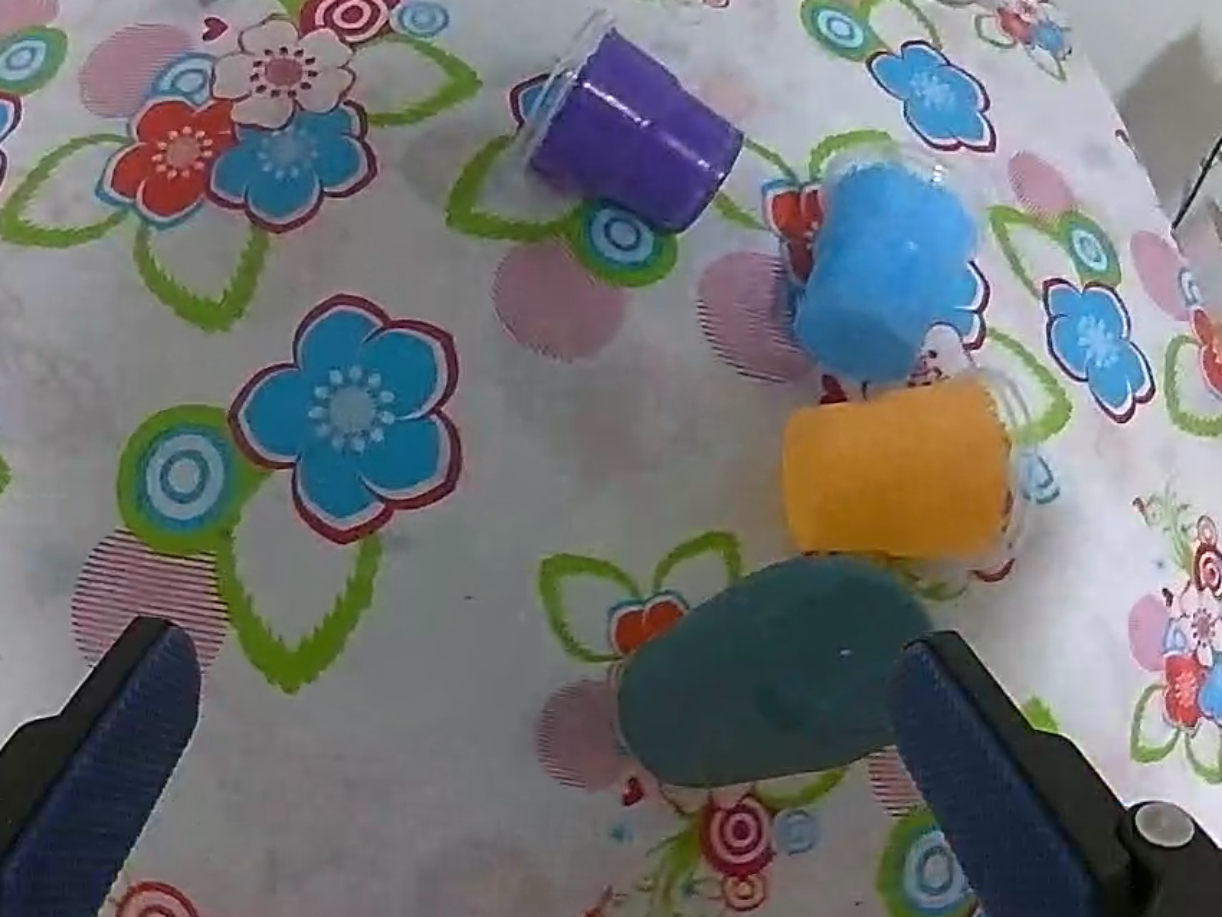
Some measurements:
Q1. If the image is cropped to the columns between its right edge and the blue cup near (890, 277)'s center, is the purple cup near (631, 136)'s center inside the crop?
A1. no

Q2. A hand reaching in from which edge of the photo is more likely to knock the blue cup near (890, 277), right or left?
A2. right

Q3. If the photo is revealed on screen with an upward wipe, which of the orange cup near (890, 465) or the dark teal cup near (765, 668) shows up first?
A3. the dark teal cup

